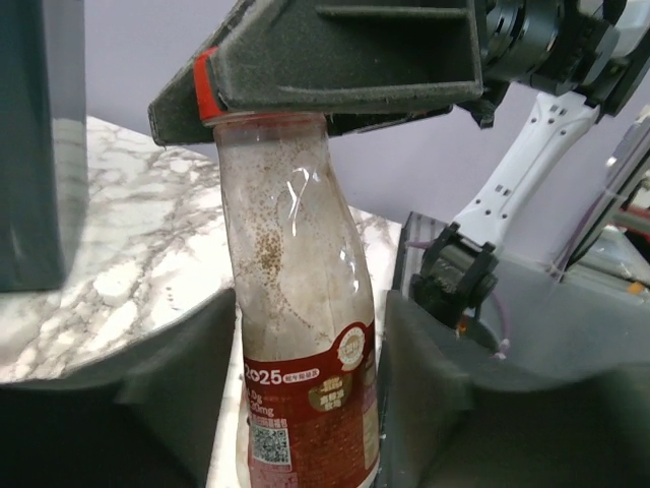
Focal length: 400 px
Q: Distance of the lone bottle at (306, 337) from the gripper fingertips?
A: About 36 mm.
